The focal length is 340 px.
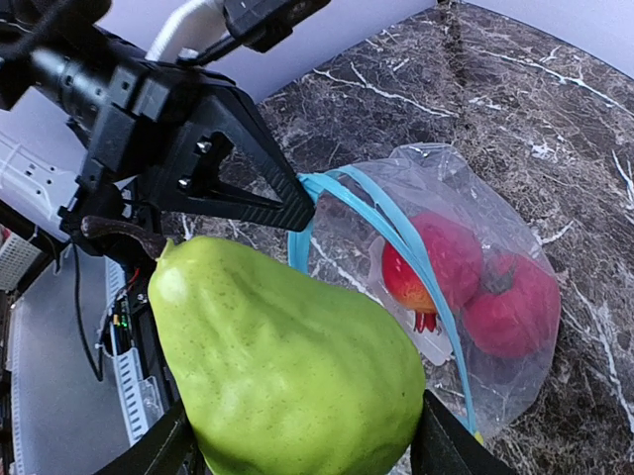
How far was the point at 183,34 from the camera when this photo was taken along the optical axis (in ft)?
0.43

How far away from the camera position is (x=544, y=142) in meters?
0.31

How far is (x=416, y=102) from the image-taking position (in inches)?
16.41

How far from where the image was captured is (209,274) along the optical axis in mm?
68

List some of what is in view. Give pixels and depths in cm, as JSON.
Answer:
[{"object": "green pear", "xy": [288, 367], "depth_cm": 6.8}]

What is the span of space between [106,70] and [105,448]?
1.414 feet

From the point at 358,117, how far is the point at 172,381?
41.0 cm

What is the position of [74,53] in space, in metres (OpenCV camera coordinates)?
(-0.129, -0.102, 0.137)

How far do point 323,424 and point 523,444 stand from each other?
0.24 meters

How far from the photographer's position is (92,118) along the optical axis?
147 millimetres

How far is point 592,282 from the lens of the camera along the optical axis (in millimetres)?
227

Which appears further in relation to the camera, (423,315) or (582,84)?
(582,84)

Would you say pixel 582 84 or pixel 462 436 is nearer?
pixel 462 436

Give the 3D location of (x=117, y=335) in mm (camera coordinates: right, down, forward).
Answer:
(-268, 138, 414)

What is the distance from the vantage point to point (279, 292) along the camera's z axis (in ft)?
0.25

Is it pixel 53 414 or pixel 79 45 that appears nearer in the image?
pixel 79 45

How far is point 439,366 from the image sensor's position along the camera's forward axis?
25.3 centimetres
